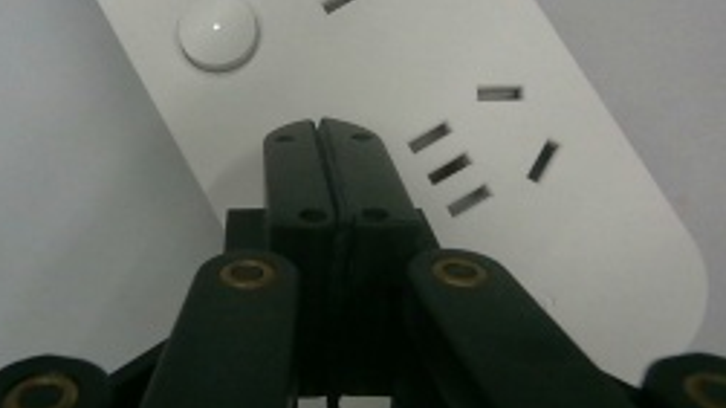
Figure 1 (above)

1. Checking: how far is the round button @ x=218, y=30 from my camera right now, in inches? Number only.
4.4
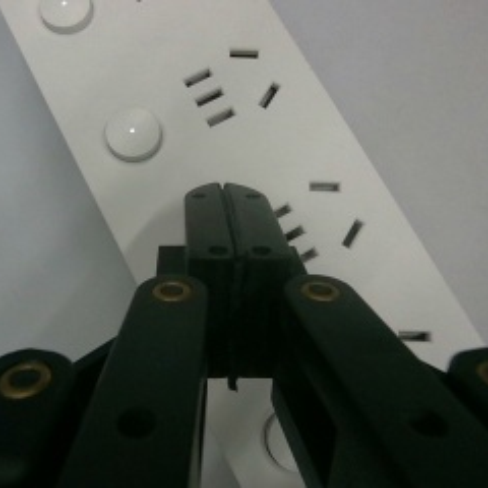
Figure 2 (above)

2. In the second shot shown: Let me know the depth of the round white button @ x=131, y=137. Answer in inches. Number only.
4.4
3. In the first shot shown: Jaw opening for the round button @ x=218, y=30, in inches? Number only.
0.6
